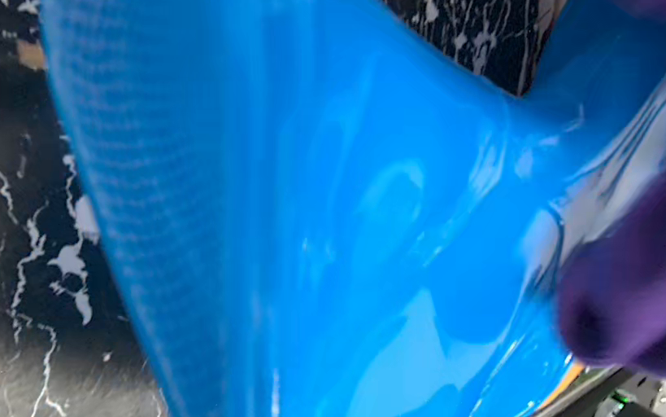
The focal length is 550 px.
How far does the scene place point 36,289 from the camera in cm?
15.2

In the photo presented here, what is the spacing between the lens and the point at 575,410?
0.440 meters

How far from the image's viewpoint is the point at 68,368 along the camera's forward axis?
0.166m

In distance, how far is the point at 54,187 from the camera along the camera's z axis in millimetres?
147

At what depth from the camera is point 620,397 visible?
465mm

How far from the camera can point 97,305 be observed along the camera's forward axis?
167 millimetres

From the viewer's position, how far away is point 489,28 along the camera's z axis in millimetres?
250

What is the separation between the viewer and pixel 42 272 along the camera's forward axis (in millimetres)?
152

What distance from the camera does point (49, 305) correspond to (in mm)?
156
